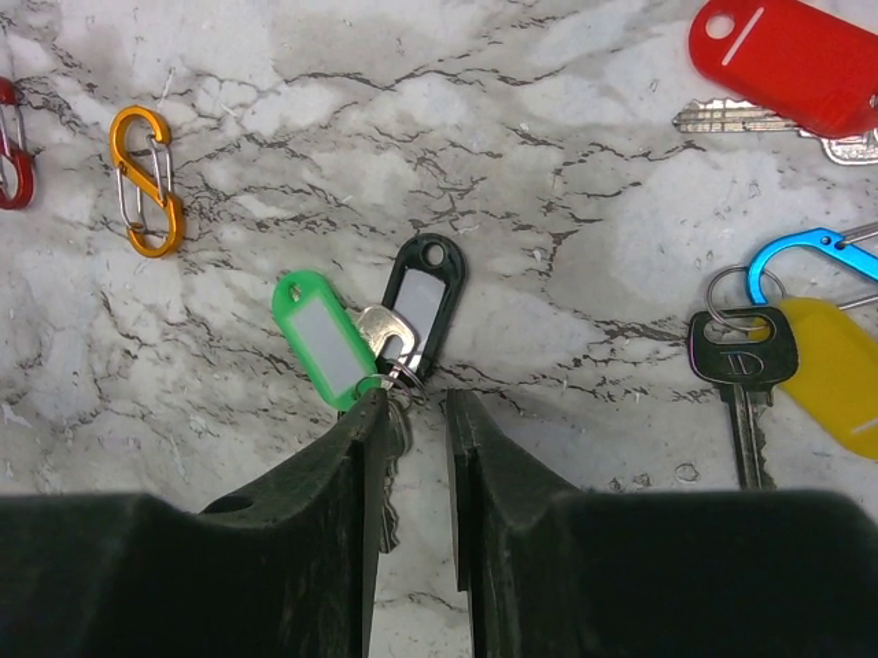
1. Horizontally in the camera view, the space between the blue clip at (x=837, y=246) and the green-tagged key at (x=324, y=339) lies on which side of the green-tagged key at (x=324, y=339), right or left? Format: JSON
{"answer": "right"}
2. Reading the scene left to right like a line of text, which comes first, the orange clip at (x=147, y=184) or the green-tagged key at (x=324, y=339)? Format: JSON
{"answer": "the orange clip"}
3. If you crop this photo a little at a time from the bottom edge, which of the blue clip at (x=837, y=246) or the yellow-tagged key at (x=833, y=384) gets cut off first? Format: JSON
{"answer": "the yellow-tagged key"}
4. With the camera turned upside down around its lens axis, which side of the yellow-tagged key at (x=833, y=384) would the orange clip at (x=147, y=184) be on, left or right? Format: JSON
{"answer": "right"}
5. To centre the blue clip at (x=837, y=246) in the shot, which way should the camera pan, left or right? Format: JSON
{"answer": "right"}
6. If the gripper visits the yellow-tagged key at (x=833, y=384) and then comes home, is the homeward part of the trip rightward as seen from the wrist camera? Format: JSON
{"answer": "no"}
